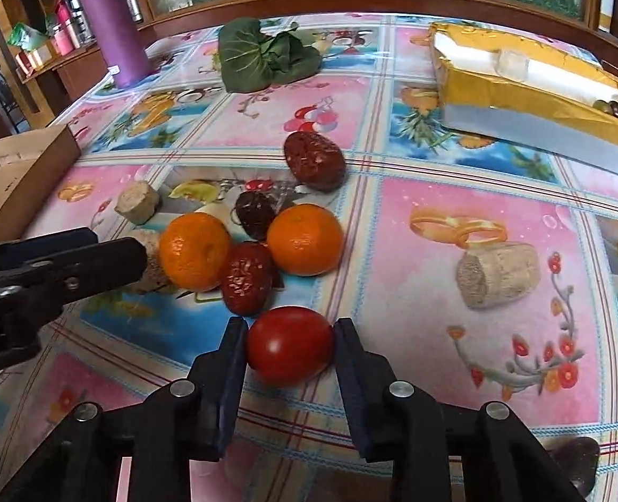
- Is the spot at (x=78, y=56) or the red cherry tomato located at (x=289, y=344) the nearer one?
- The red cherry tomato located at (x=289, y=344).
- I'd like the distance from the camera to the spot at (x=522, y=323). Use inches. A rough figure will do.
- 5 in.
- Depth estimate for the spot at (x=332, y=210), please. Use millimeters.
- 172 mm.
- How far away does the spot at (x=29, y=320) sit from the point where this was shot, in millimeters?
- 60 mm.
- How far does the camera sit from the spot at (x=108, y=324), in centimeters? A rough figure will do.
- 14 cm.
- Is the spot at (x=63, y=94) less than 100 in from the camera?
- Yes.
